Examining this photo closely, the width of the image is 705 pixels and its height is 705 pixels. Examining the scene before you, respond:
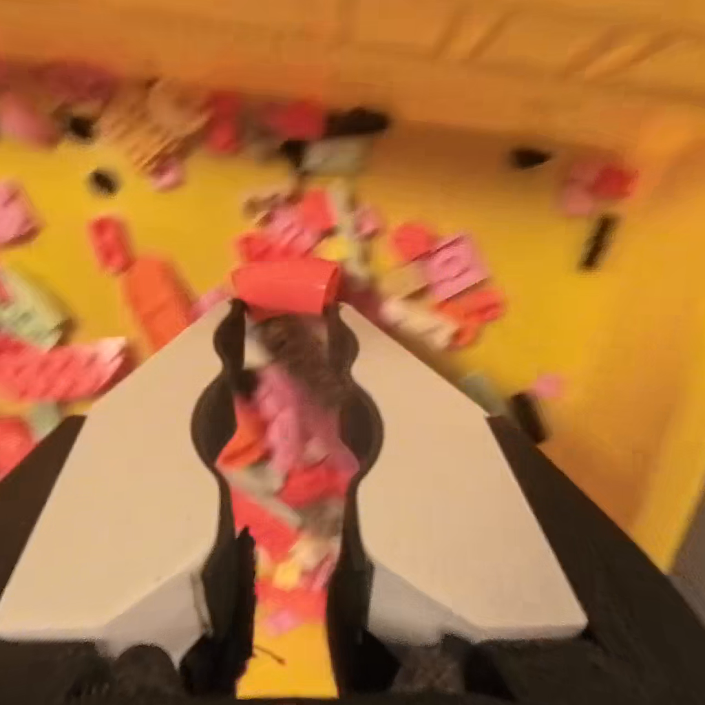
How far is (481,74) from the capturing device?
0.115 m

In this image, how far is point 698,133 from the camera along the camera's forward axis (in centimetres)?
13.4

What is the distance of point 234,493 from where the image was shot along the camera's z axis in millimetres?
183

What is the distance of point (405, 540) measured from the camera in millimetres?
74

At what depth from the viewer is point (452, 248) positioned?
0.167 metres

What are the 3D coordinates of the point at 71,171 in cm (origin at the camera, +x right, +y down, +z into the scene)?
(-8.6, -5.4, 15.9)

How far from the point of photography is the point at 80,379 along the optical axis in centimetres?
16.8

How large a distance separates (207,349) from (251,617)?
0.446 ft

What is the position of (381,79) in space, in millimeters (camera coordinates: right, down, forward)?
(5, -60, 126)

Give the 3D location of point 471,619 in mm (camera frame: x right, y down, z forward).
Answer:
(13, 31, 65)

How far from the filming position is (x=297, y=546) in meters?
0.192

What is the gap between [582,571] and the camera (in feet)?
0.239

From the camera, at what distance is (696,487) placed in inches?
5.51

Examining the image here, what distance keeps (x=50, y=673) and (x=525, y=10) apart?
0.344 ft
